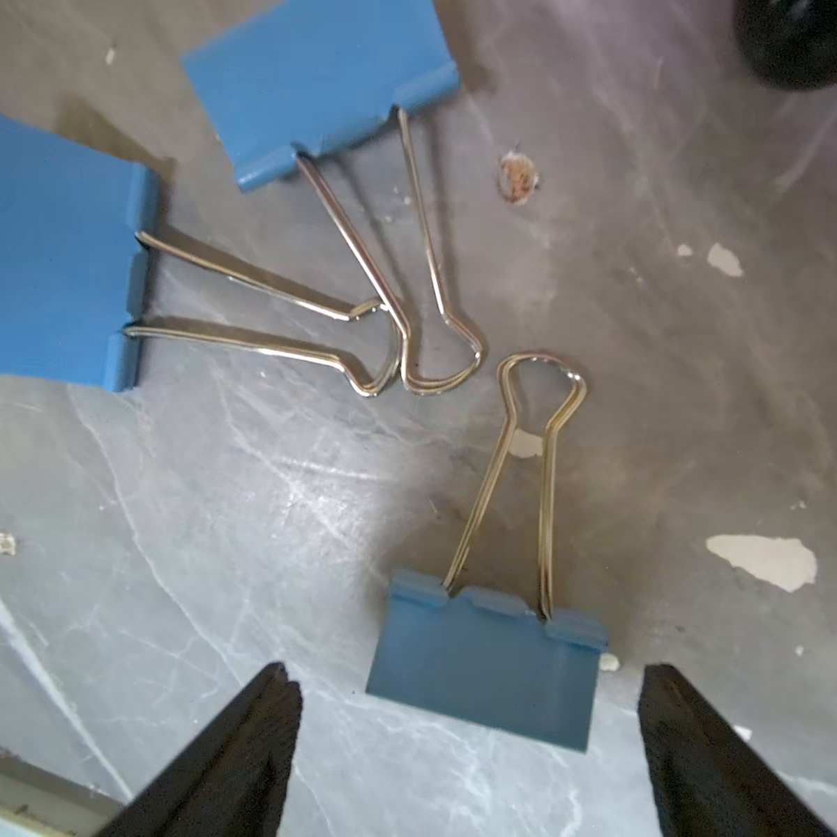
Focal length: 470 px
Q1. In 3D, how far are the fingertips from the blue binder clip at (471,660) in mm?
A1. 13 millimeters

